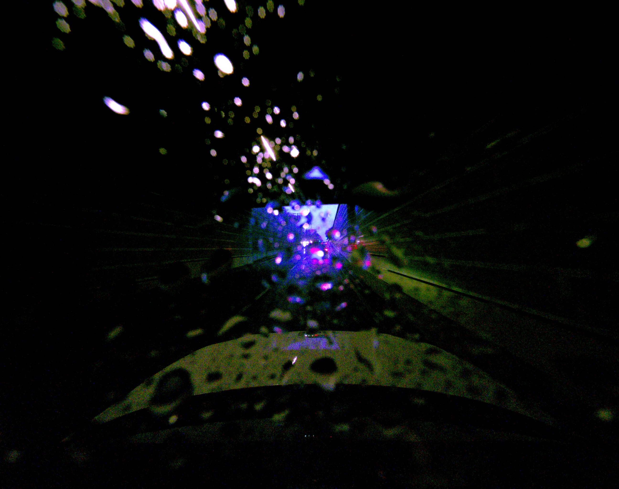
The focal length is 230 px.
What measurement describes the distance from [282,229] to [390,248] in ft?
91.7

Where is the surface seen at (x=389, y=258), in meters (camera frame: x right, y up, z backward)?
(2.74, -0.57, -8.43)

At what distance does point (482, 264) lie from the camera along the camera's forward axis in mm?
3541

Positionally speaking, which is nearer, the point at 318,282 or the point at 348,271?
the point at 318,282

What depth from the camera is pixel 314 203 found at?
62.1 feet

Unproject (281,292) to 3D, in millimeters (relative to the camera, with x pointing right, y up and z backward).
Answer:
(-1031, -1568, -7462)

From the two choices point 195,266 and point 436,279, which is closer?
point 436,279

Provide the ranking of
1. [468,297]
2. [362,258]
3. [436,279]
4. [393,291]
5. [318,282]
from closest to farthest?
[468,297]
[436,279]
[393,291]
[318,282]
[362,258]

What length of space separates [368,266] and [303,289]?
17.9 ft

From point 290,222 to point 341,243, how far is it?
1769 cm

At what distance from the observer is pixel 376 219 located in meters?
10.3

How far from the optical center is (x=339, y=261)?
64.3 ft

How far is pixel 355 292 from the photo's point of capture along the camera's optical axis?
752 cm

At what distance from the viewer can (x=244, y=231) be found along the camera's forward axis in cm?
1781

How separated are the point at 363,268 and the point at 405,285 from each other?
6.94m

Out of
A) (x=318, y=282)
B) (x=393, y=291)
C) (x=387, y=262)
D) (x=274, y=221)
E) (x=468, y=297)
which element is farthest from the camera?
(x=274, y=221)

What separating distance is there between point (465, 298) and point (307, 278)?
7094mm

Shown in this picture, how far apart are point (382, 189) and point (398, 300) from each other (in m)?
4.67

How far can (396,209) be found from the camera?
294 inches

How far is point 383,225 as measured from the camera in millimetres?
9089

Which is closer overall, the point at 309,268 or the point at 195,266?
the point at 195,266

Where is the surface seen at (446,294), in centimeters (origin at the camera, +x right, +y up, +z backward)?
(260, -100, -452)

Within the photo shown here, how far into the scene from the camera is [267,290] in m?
7.84
